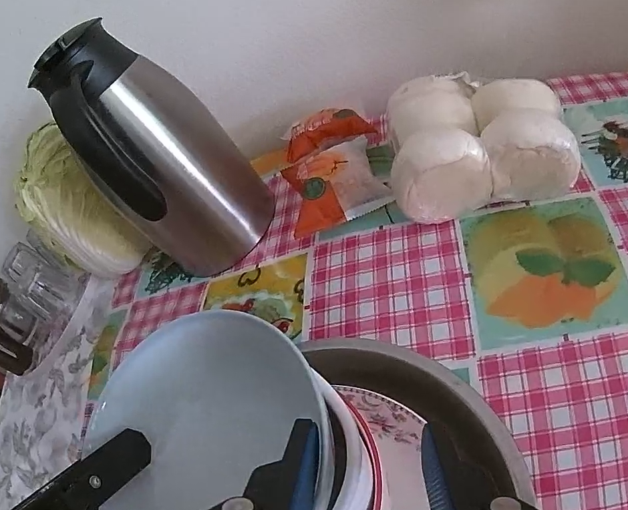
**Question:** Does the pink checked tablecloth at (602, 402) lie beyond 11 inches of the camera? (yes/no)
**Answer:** no

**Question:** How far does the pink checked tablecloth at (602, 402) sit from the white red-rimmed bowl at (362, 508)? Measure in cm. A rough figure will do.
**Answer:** 17

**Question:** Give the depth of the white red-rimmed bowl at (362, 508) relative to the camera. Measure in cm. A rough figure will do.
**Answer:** 12

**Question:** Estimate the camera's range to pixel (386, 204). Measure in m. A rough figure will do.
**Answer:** 0.36

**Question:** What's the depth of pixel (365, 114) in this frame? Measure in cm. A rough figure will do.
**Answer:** 47

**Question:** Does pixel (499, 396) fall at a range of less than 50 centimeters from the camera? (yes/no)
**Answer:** yes

